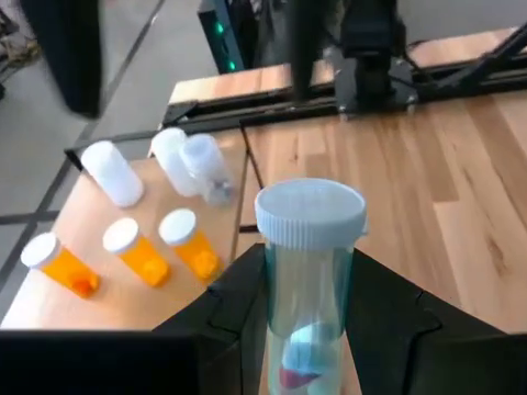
The white cap at 310,209 width in m? about 0.027m
The orange medicine bottle at 46,257 — depth in m? about 0.250m
